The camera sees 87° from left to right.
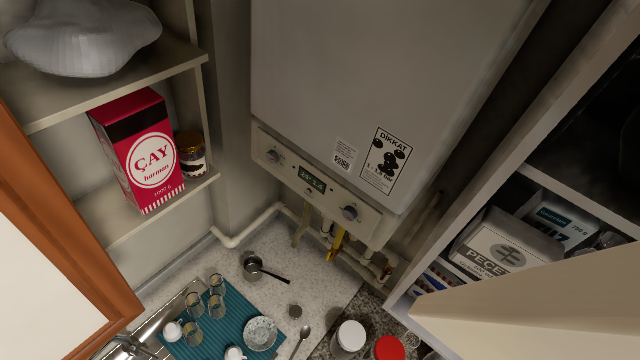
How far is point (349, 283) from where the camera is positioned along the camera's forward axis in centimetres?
137.8

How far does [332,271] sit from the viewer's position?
55.11 inches

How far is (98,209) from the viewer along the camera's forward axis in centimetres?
77.2

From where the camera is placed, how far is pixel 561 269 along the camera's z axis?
0.070 m

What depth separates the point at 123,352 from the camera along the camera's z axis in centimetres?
109.8

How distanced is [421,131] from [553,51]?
0.306 m

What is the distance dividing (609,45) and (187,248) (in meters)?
1.331

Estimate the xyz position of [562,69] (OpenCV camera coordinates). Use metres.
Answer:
(0.366, -0.167, 0.508)

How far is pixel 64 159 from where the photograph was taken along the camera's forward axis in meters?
0.702

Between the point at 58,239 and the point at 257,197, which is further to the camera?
the point at 257,197

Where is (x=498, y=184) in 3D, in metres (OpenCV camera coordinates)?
(0.226, 0.006, 0.426)

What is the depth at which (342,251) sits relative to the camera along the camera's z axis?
1.305m

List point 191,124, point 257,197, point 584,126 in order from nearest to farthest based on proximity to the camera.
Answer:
1. point 584,126
2. point 191,124
3. point 257,197

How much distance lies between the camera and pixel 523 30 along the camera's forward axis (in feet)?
1.459

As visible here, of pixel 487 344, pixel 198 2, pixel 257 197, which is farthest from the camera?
pixel 257 197

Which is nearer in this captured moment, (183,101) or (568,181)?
(568,181)

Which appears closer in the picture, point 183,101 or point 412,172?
point 412,172

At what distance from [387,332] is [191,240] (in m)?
0.828

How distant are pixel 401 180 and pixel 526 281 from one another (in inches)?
19.71

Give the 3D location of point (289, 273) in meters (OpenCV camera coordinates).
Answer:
(-0.124, 0.379, 1.365)

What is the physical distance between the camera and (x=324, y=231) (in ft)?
3.933

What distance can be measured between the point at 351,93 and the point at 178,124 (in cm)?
55.9

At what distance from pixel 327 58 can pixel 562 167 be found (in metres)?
0.355
